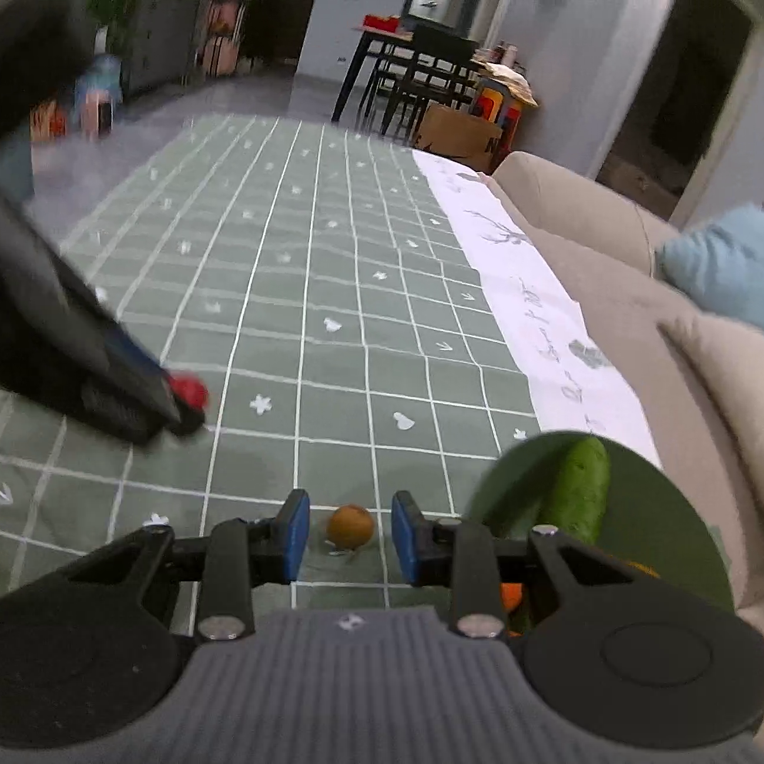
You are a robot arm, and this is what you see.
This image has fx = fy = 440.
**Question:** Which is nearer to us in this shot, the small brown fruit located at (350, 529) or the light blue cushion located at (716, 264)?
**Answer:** The small brown fruit.

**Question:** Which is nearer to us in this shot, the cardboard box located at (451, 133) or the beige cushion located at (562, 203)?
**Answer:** The beige cushion.

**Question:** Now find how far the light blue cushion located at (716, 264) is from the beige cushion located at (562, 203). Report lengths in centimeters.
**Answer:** Around 40.4 cm.

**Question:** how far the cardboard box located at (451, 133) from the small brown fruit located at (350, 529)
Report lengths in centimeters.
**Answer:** Around 256.4 cm.

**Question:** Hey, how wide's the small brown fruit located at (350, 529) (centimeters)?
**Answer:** Around 2.4 cm.

